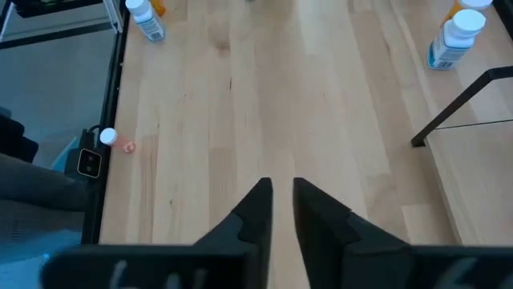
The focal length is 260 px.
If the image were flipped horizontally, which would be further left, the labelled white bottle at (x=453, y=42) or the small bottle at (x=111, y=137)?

the labelled white bottle

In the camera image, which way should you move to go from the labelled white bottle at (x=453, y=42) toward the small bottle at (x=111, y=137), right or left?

left

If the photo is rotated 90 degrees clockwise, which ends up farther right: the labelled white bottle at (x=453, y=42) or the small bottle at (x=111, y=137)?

the labelled white bottle

